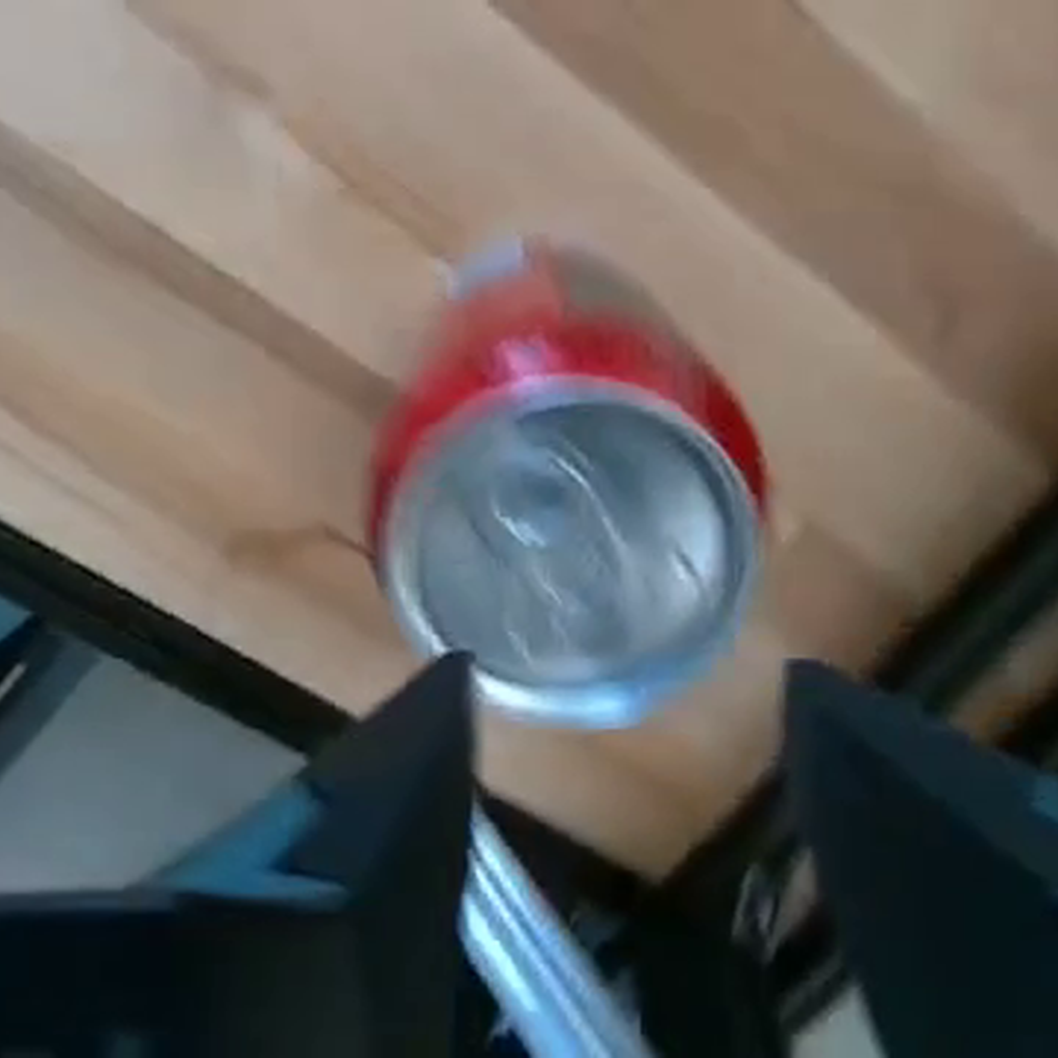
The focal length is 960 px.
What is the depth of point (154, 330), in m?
0.243
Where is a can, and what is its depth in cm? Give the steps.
Position in the image: (568, 480)
Edges: (394, 410), (753, 580)
Size in pixels = sqrt((753 - 394)**2 + (580 - 410)**2) = 397 px
Physical size ~ 6.0 cm
Distance from the camera = focal length * physical size / size in pixels = 960 * 6.0 / 397 = 14.5 cm
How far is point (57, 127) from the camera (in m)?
0.223
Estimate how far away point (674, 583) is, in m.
0.143
